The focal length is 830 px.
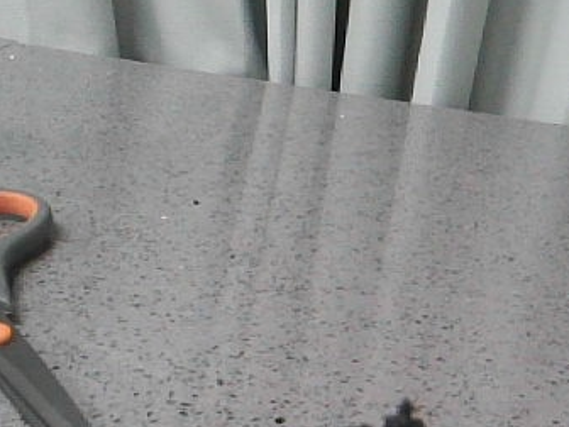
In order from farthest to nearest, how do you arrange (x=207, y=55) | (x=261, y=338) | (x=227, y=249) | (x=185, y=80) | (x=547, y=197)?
1. (x=207, y=55)
2. (x=185, y=80)
3. (x=547, y=197)
4. (x=227, y=249)
5. (x=261, y=338)

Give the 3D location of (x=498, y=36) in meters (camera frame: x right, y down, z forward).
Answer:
(0.169, -0.140, 0.650)

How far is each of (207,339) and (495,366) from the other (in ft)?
0.35

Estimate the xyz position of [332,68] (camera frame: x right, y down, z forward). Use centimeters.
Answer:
(4.0, -11.7, 68.0)

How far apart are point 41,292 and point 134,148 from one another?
17.1 centimetres

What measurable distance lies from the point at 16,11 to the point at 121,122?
19.7cm

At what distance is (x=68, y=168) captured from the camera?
0.44 meters

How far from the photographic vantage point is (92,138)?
1.593 ft

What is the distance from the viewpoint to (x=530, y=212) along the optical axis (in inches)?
17.71

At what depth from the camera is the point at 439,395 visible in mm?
278

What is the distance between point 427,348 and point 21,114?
1.010 ft

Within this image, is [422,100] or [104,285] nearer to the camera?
[104,285]

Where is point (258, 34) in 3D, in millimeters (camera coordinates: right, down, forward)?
(-20, -143, 684)

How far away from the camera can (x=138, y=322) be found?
30.4 centimetres

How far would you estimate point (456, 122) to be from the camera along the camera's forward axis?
60.1 cm

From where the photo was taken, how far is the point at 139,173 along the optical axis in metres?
0.44

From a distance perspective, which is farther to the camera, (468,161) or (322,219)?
(468,161)

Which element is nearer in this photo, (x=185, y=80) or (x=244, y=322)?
(x=244, y=322)

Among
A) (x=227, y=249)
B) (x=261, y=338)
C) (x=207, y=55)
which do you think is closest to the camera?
(x=261, y=338)

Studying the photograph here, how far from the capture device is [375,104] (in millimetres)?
623

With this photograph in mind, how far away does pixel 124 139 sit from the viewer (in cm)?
48.8

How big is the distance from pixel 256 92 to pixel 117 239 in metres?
0.27

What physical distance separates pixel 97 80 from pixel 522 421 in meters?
0.42
